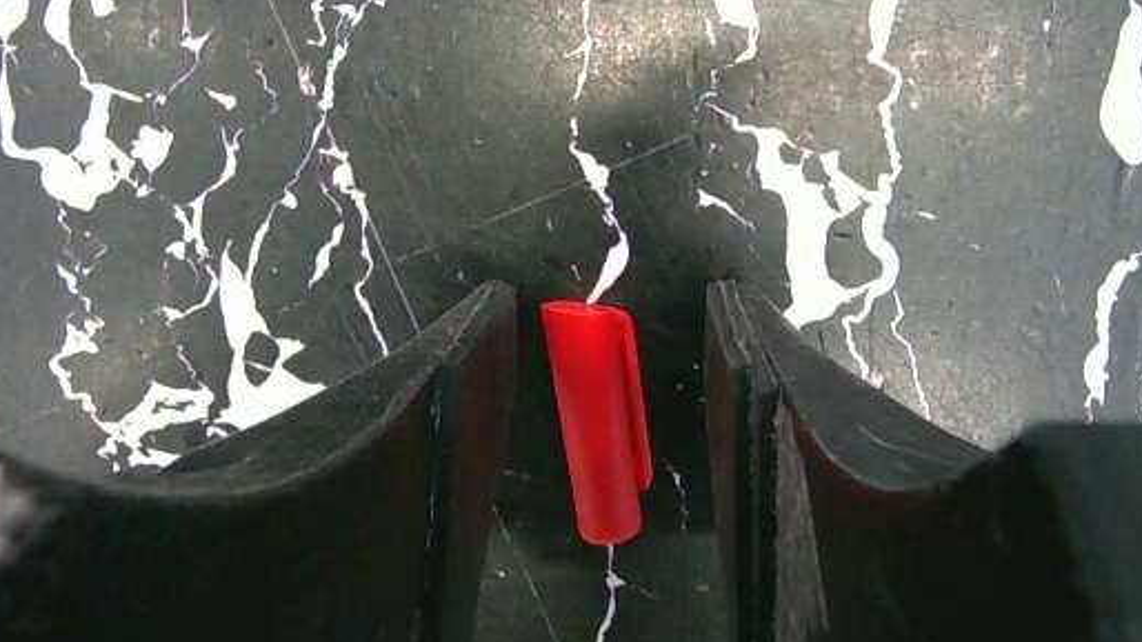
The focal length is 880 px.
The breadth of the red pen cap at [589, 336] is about 1.4 cm.
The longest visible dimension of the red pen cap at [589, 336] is 4.1 cm.
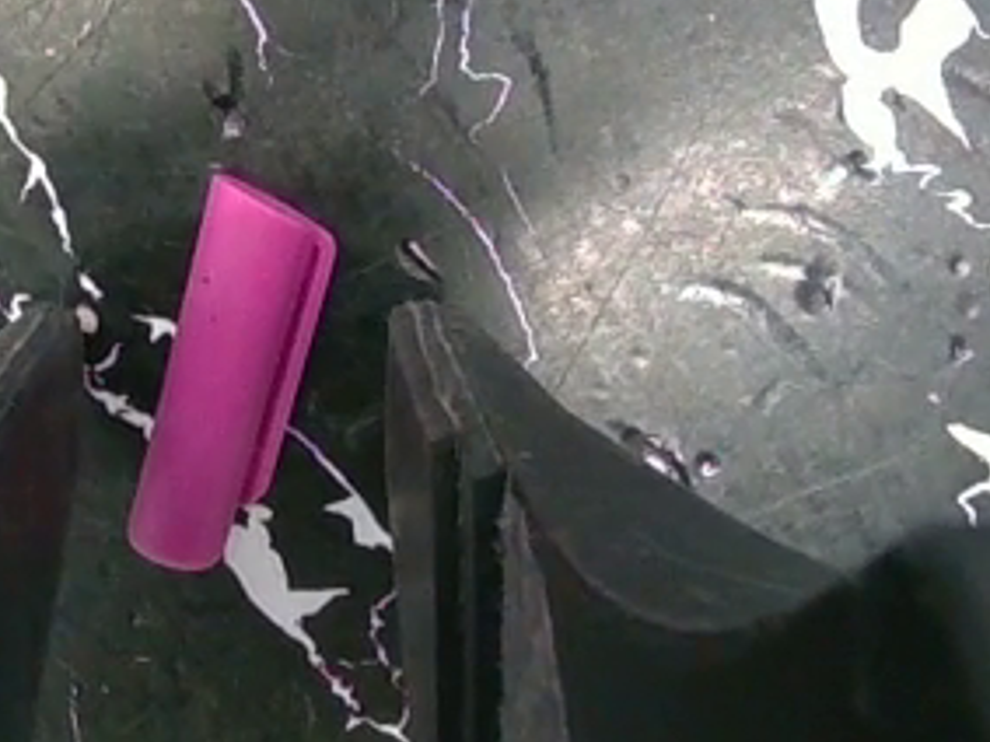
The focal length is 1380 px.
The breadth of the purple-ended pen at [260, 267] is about 1.4 cm.
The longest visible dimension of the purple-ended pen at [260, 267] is 4.2 cm.
